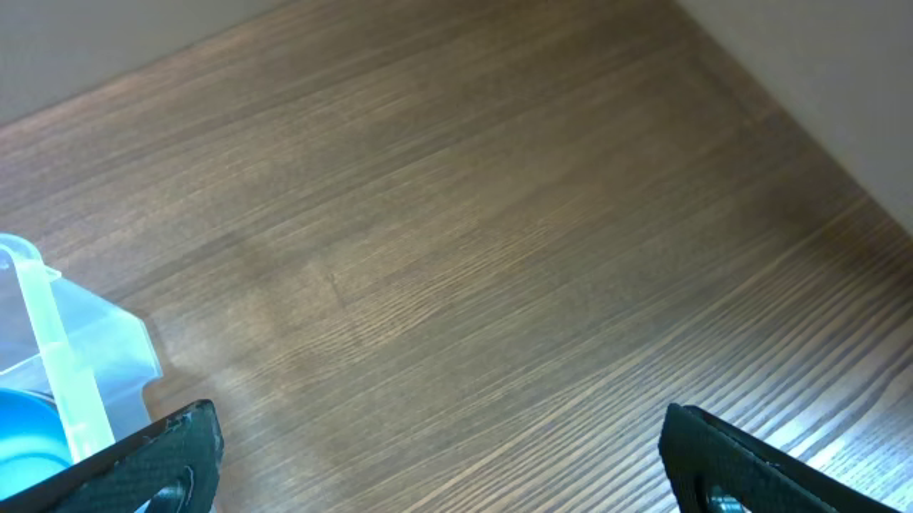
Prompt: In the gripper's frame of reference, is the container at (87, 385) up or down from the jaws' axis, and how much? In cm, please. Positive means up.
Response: -10.4

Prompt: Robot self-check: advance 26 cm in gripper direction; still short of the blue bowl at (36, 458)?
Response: No

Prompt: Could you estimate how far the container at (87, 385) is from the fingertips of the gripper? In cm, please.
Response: 26.6

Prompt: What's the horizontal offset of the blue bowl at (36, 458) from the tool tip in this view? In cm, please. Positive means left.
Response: +28.1

